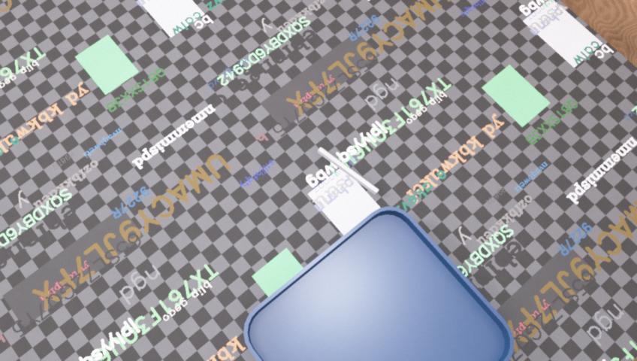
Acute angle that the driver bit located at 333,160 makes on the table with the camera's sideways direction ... 38 deg
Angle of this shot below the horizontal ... 72 deg
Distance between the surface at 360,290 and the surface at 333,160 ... 147 millimeters
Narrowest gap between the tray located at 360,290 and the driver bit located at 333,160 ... 20 millimeters
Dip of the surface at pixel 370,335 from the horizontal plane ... 0 deg
